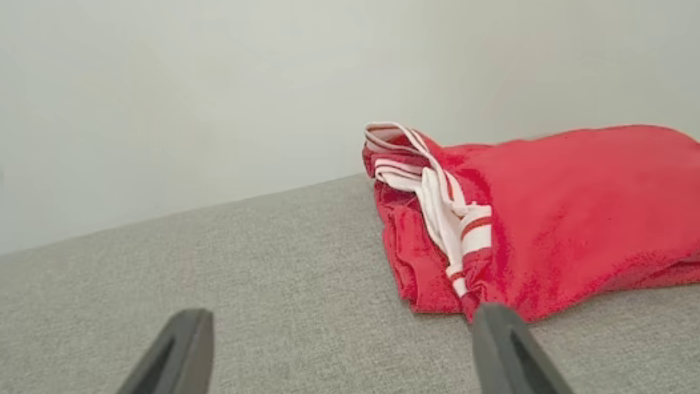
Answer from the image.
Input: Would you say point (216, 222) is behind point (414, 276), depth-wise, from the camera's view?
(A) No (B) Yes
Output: (B) Yes
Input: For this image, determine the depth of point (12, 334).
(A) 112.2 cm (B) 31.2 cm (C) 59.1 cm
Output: (B) 31.2 cm
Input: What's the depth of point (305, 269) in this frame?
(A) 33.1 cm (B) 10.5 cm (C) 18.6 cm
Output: (A) 33.1 cm
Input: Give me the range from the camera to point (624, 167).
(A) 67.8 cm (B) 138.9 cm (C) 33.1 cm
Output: (C) 33.1 cm
